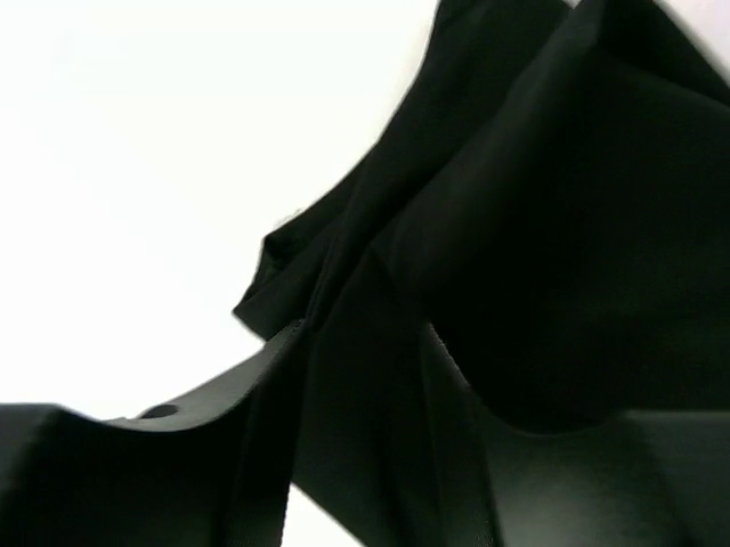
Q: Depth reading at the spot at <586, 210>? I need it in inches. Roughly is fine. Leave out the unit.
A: 5
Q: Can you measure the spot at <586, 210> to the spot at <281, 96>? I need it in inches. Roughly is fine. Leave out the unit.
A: 5
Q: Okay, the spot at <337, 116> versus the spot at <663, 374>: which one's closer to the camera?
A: spot at <663, 374>
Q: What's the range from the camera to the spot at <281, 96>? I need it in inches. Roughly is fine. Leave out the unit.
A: 7
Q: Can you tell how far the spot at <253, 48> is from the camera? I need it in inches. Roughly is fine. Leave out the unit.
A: 7
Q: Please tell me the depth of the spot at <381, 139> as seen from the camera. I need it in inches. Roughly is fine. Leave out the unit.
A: 6
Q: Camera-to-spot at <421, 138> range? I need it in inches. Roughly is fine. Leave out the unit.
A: 6
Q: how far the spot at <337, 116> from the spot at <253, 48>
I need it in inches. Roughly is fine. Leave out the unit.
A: 2
